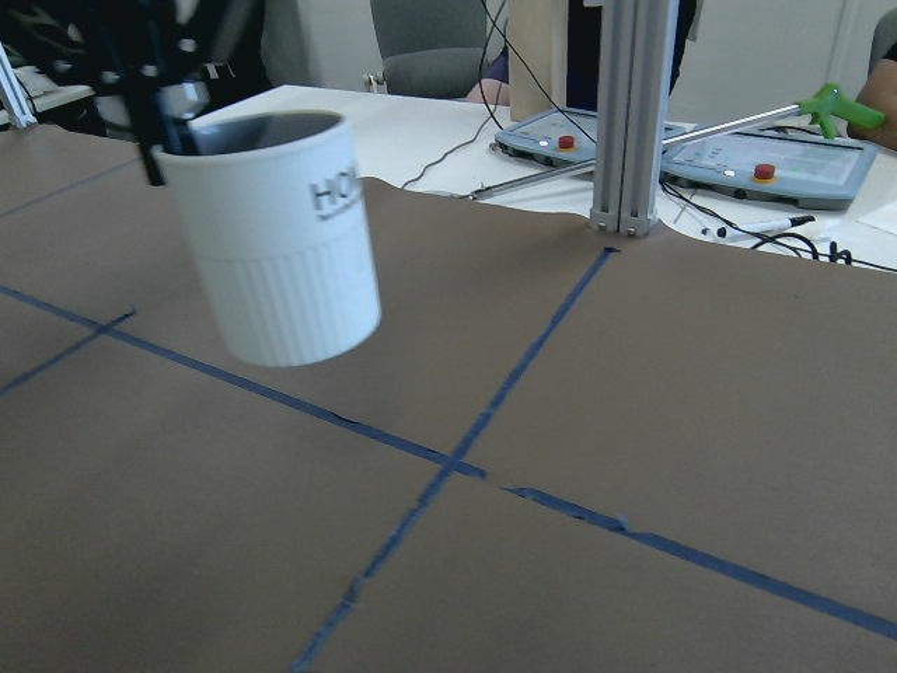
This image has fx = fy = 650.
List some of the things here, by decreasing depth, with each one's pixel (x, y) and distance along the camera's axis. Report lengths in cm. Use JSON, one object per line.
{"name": "green plastic clamp", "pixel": [829, 103], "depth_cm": 106.5}
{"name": "white marker", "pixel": [781, 225], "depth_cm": 89.5}

